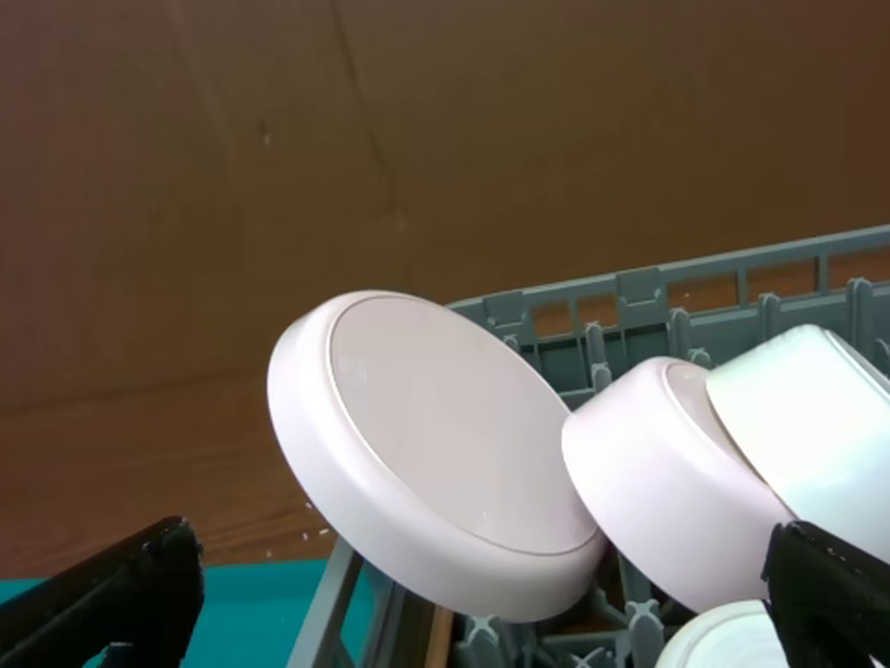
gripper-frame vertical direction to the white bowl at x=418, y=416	down
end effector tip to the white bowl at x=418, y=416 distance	0.161 m
